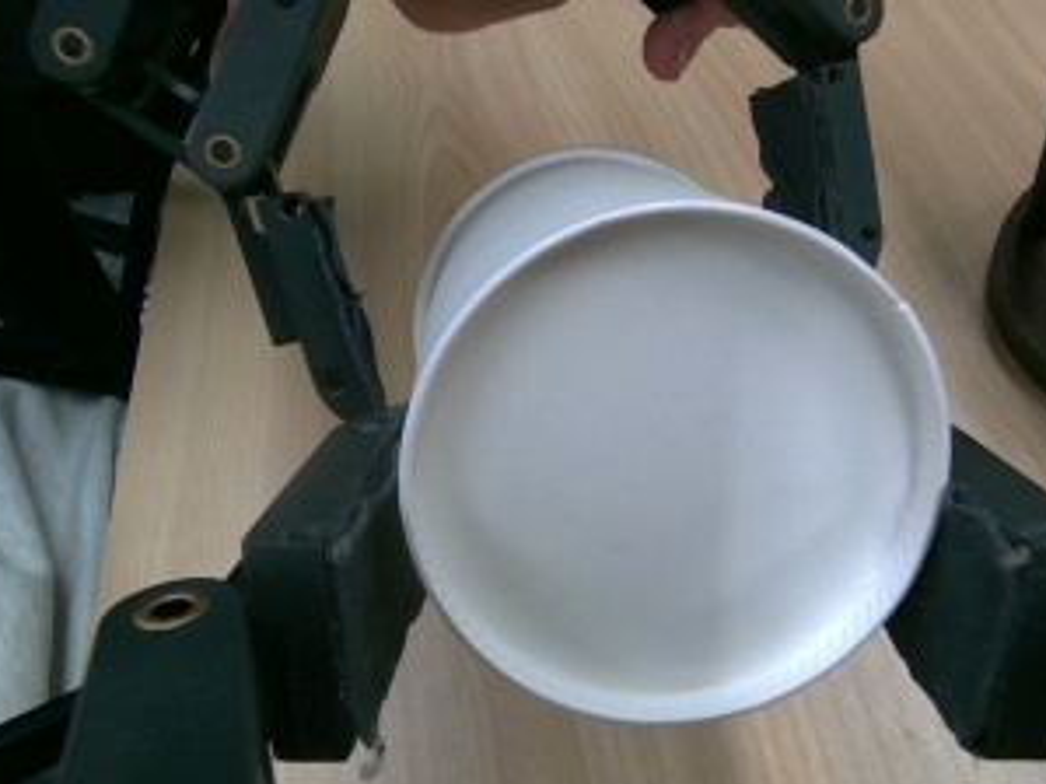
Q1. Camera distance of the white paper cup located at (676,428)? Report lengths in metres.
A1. 0.073

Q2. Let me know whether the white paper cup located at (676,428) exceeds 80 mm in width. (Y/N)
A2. N

